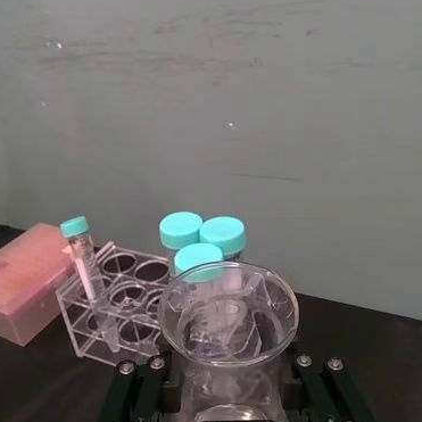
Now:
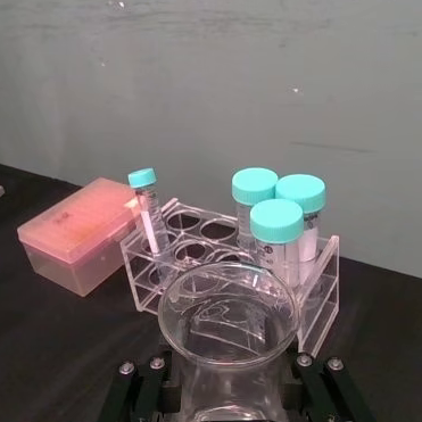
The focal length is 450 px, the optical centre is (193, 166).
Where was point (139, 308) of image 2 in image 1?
[79, 354]
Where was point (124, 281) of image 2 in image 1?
[61, 329]
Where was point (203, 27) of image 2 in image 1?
[139, 67]
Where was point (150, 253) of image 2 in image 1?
[86, 299]
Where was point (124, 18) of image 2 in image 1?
[62, 59]
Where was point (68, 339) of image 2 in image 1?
[7, 393]
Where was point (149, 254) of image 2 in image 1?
[85, 301]
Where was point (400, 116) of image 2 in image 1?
[327, 146]
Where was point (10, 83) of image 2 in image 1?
out of view
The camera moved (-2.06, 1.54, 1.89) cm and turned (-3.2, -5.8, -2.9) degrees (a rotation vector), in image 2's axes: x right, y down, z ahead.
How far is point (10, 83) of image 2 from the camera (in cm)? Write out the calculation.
Match in image 1: out of view, so can't triangulate
Depth by eye ≈ 111.8 cm
